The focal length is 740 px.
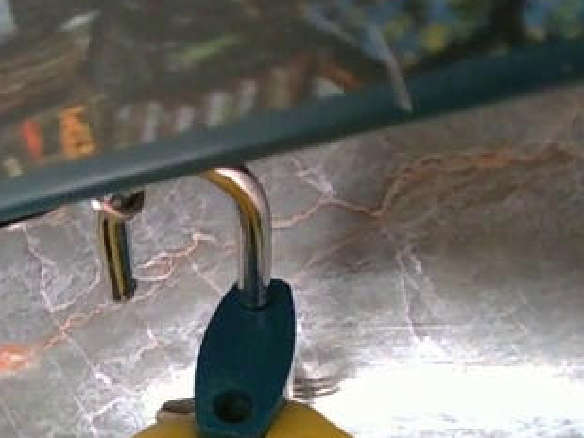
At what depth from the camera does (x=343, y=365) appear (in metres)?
0.132

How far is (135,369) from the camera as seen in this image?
0.146m

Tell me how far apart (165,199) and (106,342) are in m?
0.034

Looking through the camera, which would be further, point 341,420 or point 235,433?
point 341,420

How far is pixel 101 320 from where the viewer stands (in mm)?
145

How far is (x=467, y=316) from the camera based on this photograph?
0.123 m

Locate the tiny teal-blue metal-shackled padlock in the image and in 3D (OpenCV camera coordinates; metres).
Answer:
(244, 361), at (-0.006, 0.017, 0.089)

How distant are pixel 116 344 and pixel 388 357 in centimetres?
5.4

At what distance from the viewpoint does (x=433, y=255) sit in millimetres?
122

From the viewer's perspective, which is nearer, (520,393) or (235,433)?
(235,433)

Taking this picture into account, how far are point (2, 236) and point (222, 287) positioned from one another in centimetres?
4.8

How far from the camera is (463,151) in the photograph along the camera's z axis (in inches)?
4.56

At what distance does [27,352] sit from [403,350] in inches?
3.09

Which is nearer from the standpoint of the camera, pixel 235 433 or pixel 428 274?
pixel 235 433

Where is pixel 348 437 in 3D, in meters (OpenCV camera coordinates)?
(0.006, 0.025, 0.086)

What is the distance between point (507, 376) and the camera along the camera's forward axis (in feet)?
0.405

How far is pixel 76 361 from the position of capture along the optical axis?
150 mm

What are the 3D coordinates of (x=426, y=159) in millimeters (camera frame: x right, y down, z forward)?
(21, -10, 118)
